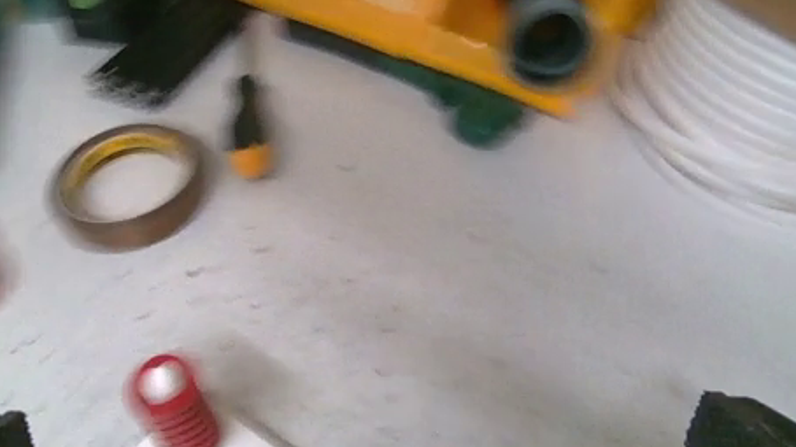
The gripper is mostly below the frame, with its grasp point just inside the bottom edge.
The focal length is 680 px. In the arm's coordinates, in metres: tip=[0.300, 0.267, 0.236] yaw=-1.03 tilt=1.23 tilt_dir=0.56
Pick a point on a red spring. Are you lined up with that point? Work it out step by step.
Red spring: at (165, 395)
Going straight down, the gripper lands: below the picture
Offset right in the picture ≈ -0.086 m
Offset up in the picture ≈ 0.094 m
Picture right, in the arm's axes = (cos(yaw), sin(yaw)) = (cos(-1.03), sin(-1.03)) = (0.515, -0.857)
Picture up, in the arm's axes = (-sin(yaw), cos(yaw)) = (0.857, 0.515)
Move = offset right * picture right + offset up * picture up = -0.086 * (0.515, -0.857) + 0.094 * (0.857, 0.515) = (0.036, 0.122) m
Target = tip + move = (0.300, 0.267) + (0.036, 0.122) = (0.336, 0.389) m
Distance to move = sqrt(0.036^2 + 0.122^2) = 0.127 m
Lined up (within 0.02 m)? 0.127 >= 0.02, so no
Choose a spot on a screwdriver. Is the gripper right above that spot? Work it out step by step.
Screwdriver: at (251, 155)
Going straight down, the gripper lands: below the picture
Offset right in the picture ≈ -0.075 m
Offset up in the picture ≈ 0.281 m
Picture right, in the arm's axes = (cos(yaw), sin(yaw)) = (cos(-1.03), sin(-1.03)) = (0.515, -0.857)
Picture up, in the arm's axes = (-sin(yaw), cos(yaw)) = (0.857, 0.515)
Move = offset right * picture right + offset up * picture up = -0.075 * (0.515, -0.857) + 0.281 * (0.857, 0.515) = (0.202, 0.209) m
Target = tip + move = (0.300, 0.267) + (0.202, 0.209) = (0.502, 0.476) m
Distance to move = sqrt(0.202^2 + 0.209^2) = 0.291 m
Lined up (within 0.02 m)? 0.291 >= 0.02, so no
